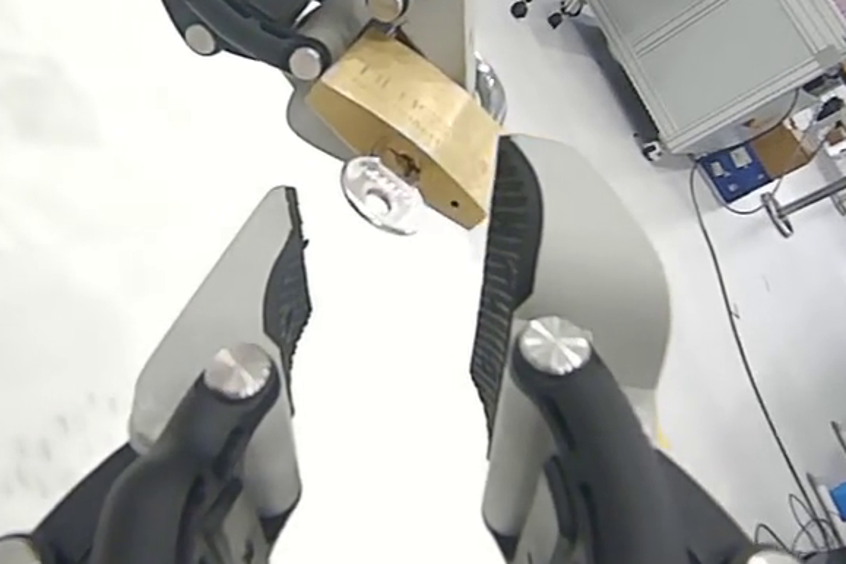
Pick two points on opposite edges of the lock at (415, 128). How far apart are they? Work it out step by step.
Physical span: about 2.5 cm
Opposite edges: (388, 168), (450, 79)
Apparent span = sqrt((450 - 388)^2 + (168 - 79)^2) = 108 px
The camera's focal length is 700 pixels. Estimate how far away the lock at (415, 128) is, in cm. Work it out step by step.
Distance from the camera = focal length * physical span / apparent span = 700 * 2.5 / 108 = 16.2 cm
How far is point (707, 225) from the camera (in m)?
3.110
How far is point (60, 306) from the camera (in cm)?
29.2
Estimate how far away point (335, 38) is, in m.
0.163
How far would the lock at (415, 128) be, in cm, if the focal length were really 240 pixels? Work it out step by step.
Distance from the camera = focal length * physical span / apparent span = 240 * 2.5 / 108 = 5.6 cm
